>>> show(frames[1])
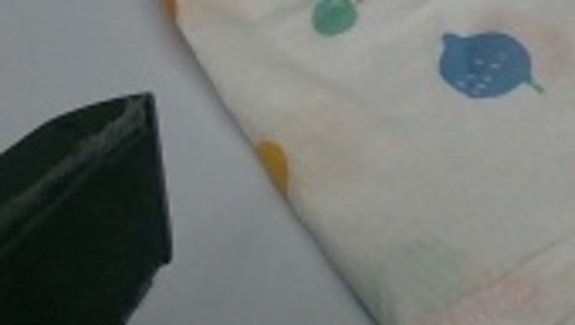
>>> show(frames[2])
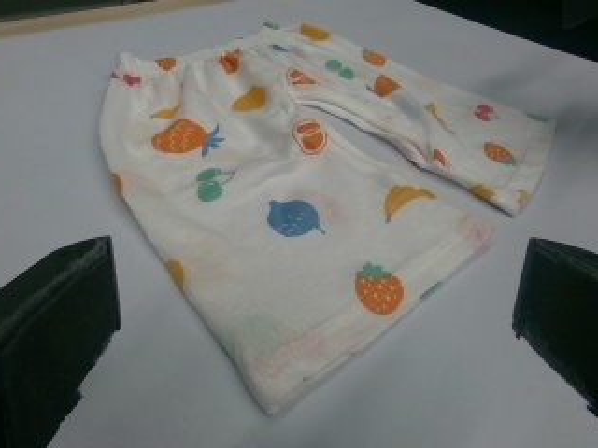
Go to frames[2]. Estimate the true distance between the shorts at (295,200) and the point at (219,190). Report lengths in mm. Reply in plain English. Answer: Estimated: 43 mm.
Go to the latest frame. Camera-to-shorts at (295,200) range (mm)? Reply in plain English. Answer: 231 mm, roughly.
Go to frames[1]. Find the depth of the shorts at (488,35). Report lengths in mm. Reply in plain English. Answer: Estimated at 220 mm.
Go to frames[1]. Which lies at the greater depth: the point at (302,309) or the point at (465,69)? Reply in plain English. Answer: That would be the point at (465,69).
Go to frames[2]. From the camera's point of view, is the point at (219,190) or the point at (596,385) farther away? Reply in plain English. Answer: It's the point at (219,190).
